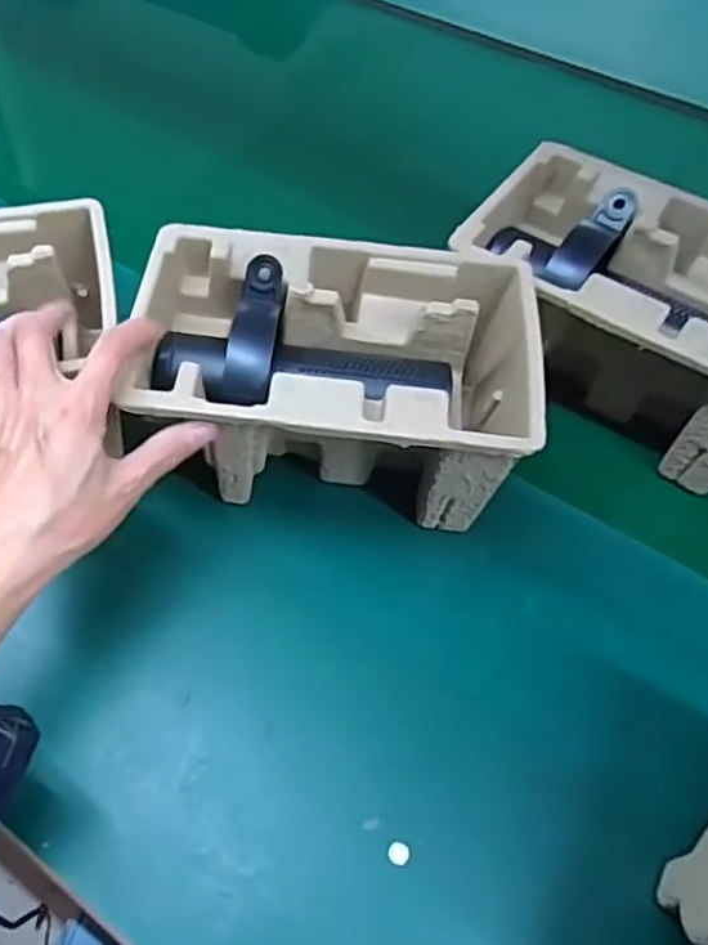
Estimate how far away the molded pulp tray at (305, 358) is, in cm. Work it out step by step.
Edge pixels: (121, 388), (545, 442)
Actual size: about 25.8 cm
Size in pixels = sqrt((545 - 121)^2 + (442 - 388)^2) = 427 px
Focal length: about 740 px
Distance = focal length * actual size / size in pixels = 740 * 25.8 / 427 = 44.7 cm
